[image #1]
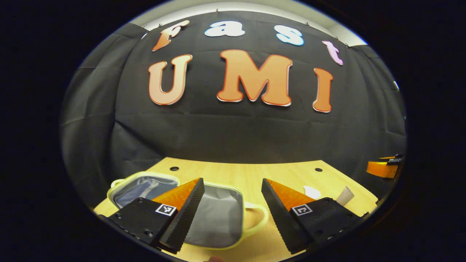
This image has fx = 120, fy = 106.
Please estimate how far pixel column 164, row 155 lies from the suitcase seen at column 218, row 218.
Around 616 millimeters.
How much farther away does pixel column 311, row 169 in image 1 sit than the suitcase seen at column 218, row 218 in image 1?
Around 281 millimeters.
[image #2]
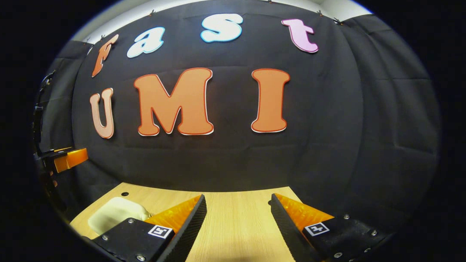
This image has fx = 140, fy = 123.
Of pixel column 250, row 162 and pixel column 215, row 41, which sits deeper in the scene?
Pixel column 250, row 162.
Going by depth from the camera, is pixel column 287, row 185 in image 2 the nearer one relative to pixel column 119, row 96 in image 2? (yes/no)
No.
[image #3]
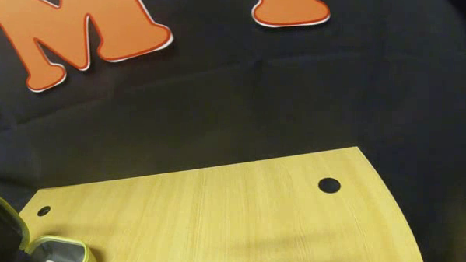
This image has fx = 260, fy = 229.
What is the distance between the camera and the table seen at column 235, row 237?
Around 447 millimeters.
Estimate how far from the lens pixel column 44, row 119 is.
Around 503 millimeters.
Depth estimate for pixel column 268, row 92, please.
Around 543 millimeters.
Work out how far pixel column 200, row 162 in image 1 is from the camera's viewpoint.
Around 696 millimeters.
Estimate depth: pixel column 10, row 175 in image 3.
Around 594 millimeters.
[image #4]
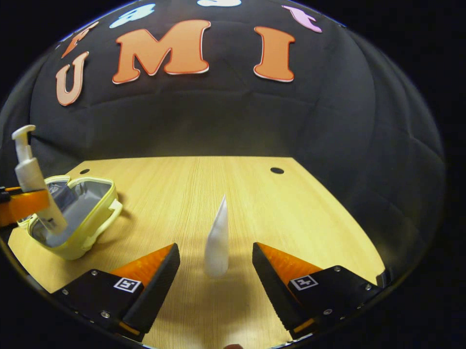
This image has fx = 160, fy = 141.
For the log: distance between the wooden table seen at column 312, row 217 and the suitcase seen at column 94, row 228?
Around 499 millimeters.
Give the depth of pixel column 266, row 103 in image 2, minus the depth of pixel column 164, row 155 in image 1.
-168 millimeters.
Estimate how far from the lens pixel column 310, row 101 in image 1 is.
Around 543 millimeters.
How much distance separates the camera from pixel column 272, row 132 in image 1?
Around 615 millimeters.
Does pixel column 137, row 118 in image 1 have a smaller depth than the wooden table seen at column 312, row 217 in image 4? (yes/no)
No.
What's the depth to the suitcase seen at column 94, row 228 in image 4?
Around 201 millimeters.
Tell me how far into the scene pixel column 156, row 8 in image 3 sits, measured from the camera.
Around 402 millimeters.
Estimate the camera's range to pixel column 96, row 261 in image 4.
Around 165 millimeters.
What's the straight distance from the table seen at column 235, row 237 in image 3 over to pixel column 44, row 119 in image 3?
Around 563 millimeters.
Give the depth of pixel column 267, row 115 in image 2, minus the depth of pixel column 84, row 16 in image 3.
173 millimeters.
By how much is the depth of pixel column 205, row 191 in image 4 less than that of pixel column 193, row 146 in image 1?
238 millimeters.
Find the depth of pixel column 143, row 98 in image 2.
Around 493 millimeters.
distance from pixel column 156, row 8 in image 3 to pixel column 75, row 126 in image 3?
Around 382 millimeters.
